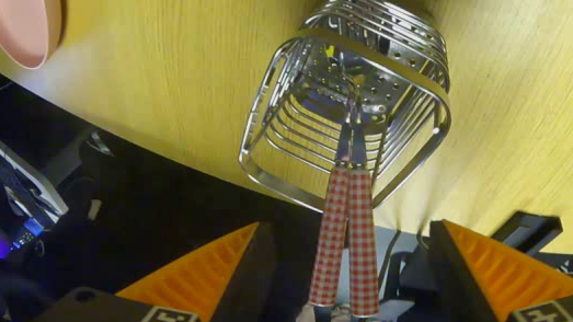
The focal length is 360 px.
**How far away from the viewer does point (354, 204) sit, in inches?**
5.8

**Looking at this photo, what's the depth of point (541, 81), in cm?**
18.0

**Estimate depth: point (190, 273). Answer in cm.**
10.8

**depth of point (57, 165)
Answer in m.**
1.084

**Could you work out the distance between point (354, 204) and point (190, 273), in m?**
0.075

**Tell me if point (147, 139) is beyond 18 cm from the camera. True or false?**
True

